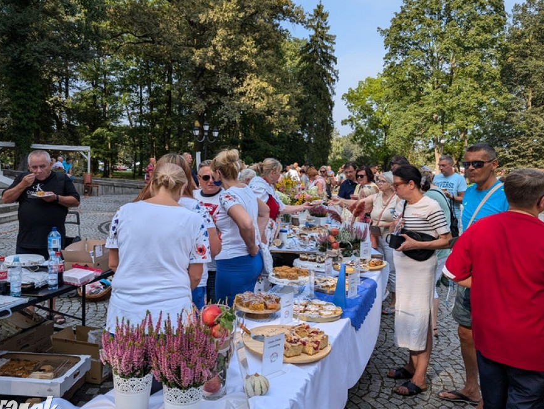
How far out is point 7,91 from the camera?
21.7 metres

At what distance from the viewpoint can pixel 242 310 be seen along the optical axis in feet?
8.82

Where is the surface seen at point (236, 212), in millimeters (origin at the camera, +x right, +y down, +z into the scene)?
(-250, 59, 2957)

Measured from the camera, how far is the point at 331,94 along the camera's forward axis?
33.6 m

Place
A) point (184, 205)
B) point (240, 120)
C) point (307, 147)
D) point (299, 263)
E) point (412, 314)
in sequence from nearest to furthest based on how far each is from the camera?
point (184, 205) → point (412, 314) → point (299, 263) → point (240, 120) → point (307, 147)

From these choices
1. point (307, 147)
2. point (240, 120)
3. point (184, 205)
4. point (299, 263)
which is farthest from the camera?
point (307, 147)

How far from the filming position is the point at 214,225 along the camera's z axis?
8.80ft

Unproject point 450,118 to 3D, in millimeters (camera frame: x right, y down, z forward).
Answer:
(11146, -5369, 25858)

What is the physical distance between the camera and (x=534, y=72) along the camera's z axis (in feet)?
101

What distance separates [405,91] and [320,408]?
2829cm

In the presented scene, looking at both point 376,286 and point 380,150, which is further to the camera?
point 380,150

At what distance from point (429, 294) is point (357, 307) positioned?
0.75 m

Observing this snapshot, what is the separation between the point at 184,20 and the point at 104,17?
4.02 meters

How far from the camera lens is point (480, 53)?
985 inches

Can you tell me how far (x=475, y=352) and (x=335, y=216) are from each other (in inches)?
144

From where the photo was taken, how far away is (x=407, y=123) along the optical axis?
2628 centimetres

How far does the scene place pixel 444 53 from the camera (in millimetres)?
25633

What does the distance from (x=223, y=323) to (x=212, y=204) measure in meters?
1.75

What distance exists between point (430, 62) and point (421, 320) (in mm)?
27070

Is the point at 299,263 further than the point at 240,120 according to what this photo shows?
No

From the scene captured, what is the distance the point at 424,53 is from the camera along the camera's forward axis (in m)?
26.6

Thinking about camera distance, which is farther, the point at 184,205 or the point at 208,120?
the point at 208,120

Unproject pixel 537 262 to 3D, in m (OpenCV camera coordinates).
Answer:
(1.30, 0.28, 2.03)
